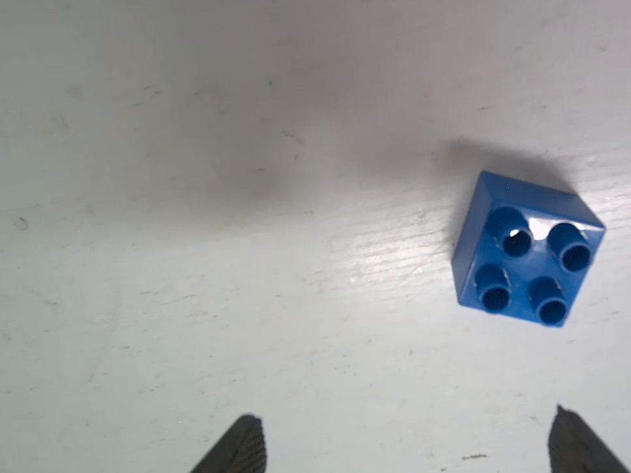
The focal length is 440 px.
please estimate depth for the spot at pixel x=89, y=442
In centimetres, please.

19.3 cm.

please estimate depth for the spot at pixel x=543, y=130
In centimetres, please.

10.7 cm.

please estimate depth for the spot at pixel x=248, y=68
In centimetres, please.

11.6 cm.

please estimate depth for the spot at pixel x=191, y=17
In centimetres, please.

11.3 cm.

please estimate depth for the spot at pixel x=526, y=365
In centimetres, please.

14.3 cm.

